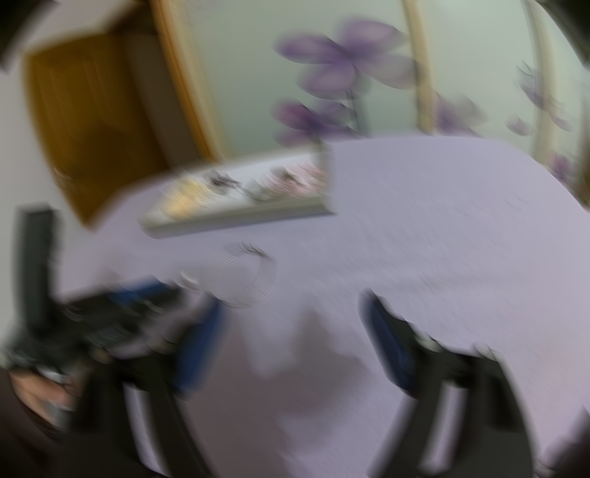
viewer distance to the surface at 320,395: 11.9cm.
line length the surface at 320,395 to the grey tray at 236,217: 22.0cm.
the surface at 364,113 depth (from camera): 68.2cm.
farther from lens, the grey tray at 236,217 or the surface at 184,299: The grey tray at 236,217.
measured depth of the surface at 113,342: 9.4cm.
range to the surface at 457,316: 13.1cm.
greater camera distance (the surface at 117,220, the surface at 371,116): The surface at 371,116.
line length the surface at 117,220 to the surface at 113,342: 48.4cm.
